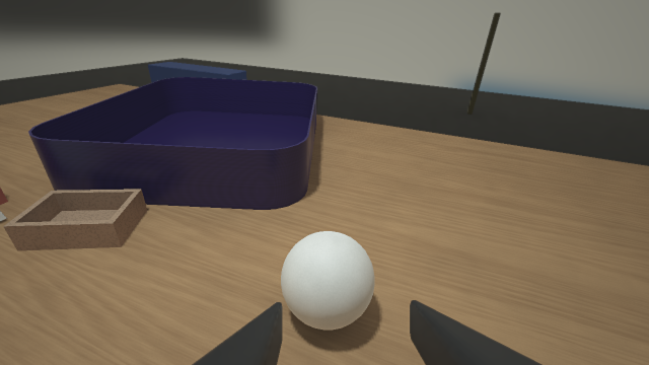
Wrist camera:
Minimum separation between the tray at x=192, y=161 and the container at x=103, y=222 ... 1.0 centimeters
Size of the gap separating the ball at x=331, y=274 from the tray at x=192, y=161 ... 9.6 centimeters
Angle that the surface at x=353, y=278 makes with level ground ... 50°
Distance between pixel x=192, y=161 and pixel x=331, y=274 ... 18.0 centimeters
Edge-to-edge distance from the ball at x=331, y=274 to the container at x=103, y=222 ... 14.3 centimeters
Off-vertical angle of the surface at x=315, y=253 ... 67°
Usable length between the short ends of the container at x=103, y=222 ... 6.5 centimeters
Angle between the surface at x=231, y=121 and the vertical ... 90°
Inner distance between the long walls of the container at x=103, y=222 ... 4.3 centimeters
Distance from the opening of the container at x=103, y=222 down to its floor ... 1.9 centimeters
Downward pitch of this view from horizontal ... 29°
